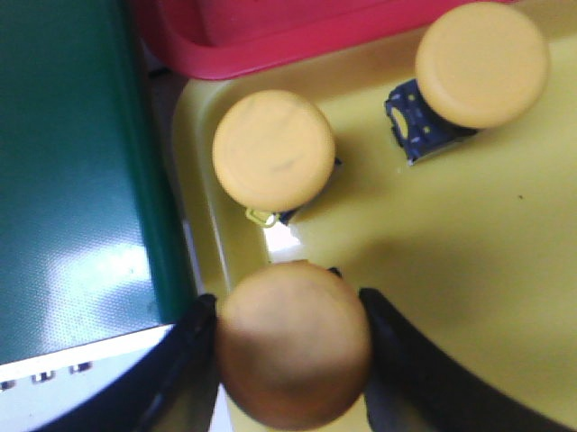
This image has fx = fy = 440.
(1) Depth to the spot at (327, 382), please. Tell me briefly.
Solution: 3.6 inches.
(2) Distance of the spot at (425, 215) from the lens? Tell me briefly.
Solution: Depth: 8.0 inches.
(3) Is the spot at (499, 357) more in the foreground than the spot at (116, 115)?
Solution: No
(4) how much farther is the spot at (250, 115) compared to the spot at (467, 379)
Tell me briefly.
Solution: 2.5 inches more distance.
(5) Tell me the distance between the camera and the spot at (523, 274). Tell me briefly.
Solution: Maybe 7.7 inches.
